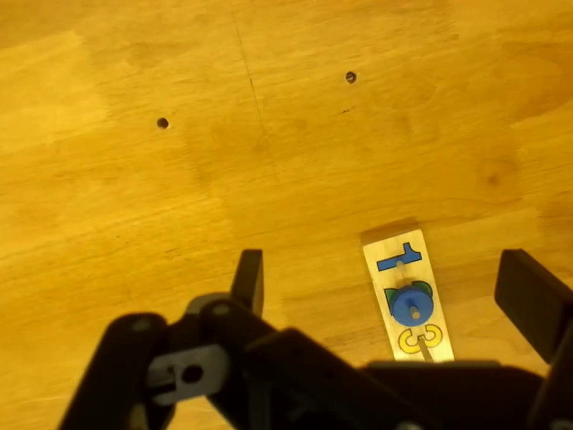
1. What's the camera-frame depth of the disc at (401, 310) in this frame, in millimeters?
391
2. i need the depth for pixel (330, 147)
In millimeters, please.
370
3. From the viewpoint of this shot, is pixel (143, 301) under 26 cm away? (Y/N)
N.
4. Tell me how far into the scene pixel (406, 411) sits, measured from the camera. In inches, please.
2.8
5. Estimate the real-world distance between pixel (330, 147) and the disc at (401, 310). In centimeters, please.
16.0
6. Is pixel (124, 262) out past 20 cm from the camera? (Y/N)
Y.
